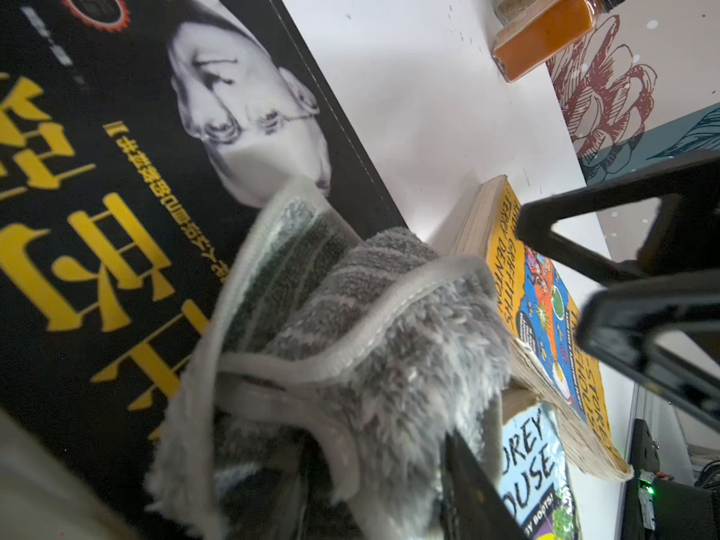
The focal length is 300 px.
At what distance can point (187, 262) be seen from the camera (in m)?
0.10

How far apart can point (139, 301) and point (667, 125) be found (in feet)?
2.15

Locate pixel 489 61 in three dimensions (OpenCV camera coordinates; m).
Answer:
(0.139, -0.208, 0.313)

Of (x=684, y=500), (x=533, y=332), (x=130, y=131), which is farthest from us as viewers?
(x=684, y=500)

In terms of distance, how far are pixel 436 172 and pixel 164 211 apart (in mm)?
174

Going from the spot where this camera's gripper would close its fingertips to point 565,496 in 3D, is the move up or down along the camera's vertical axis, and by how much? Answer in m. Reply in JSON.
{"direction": "down", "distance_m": 0.077}

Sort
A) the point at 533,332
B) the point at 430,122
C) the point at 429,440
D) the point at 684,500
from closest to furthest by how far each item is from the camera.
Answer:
1. the point at 429,440
2. the point at 533,332
3. the point at 430,122
4. the point at 684,500

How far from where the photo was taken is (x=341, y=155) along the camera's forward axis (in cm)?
15.0

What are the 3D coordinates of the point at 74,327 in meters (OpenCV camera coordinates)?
(-0.073, 0.014, 0.081)

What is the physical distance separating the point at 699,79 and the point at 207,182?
62.6 centimetres

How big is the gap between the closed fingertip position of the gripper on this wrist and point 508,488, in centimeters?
11.3

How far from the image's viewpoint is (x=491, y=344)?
0.09 metres

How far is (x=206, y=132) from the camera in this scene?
110mm

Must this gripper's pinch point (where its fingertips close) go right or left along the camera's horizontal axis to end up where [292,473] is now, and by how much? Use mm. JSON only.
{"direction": "left", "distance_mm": 21}

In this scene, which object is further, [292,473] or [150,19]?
[150,19]

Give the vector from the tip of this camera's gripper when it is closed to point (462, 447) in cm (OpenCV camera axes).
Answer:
(2.3, -0.5, -1.6)

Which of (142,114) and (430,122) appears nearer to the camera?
(142,114)

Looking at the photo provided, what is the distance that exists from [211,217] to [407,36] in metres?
0.21

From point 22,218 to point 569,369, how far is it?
0.30 meters

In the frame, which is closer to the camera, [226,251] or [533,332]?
[226,251]

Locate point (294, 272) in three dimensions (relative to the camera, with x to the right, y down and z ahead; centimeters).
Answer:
(-2.2, 0.1, 10.7)

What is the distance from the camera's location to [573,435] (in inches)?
8.07

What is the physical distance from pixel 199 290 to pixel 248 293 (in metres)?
0.02

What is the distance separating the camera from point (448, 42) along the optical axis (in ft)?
0.86

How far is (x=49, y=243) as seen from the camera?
81 mm

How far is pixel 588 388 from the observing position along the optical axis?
248 mm

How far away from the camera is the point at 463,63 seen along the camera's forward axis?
0.896 ft
